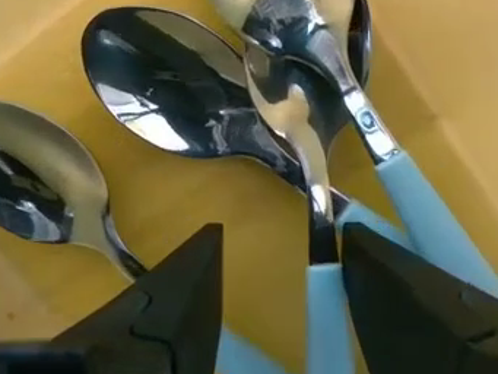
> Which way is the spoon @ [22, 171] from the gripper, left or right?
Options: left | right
left
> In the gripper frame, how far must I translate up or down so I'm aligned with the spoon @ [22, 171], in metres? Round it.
Up 0.02 meters.
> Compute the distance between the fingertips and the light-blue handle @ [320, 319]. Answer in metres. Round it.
0.02 meters.
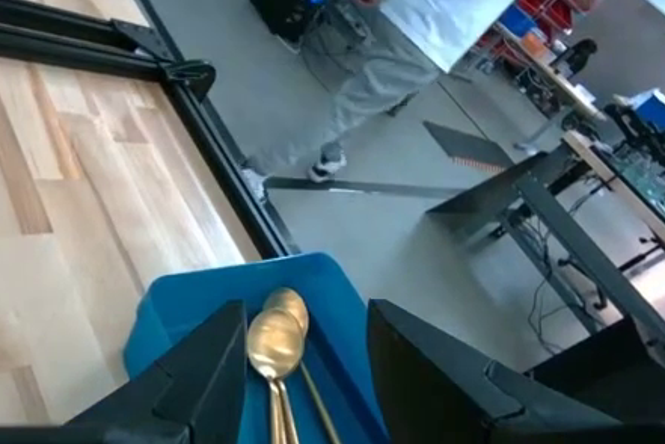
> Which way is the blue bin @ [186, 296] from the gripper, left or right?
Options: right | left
left
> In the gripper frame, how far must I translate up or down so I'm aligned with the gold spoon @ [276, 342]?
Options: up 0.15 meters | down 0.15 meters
down 0.15 meters
